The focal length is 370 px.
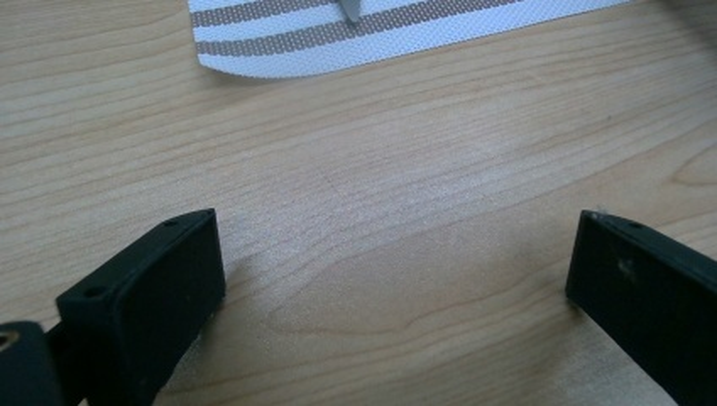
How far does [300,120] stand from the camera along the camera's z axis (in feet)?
0.40

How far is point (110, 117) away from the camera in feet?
0.40

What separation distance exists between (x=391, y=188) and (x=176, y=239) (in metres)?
0.06

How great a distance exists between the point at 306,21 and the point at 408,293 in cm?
11.1

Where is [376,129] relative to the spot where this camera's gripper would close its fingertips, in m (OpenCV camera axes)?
(-0.004, -0.032, 0.008)

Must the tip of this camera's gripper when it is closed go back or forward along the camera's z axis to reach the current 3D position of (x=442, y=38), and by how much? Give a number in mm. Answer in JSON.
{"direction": "forward", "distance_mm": 27}

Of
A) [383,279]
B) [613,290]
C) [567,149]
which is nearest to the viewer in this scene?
[613,290]

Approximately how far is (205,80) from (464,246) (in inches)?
4.11

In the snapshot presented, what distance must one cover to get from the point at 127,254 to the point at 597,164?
131 mm

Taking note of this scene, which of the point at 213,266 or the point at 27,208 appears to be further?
the point at 27,208

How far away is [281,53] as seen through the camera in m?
0.14

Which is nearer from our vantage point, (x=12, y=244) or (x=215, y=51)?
(x=12, y=244)

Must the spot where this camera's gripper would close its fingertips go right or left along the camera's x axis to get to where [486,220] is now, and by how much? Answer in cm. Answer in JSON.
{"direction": "right", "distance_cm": 2.7}

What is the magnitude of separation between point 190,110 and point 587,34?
6.04 inches

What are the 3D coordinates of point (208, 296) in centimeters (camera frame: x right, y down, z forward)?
(-3.3, 2.1, 8.1)

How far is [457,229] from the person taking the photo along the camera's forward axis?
10.6 centimetres

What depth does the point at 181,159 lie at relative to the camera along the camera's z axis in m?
0.12

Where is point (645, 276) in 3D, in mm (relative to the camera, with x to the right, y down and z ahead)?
(52, 13, 66)

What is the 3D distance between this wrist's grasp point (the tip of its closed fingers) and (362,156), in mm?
24

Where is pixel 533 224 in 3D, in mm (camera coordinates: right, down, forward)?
(51, 6, 107)

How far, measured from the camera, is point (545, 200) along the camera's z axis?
0.363ft

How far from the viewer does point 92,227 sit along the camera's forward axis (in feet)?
0.34

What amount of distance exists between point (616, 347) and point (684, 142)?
0.253ft

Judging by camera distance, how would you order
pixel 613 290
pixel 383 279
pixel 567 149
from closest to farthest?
pixel 613 290 → pixel 383 279 → pixel 567 149

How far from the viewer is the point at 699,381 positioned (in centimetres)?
5.9

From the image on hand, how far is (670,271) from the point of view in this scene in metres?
0.06
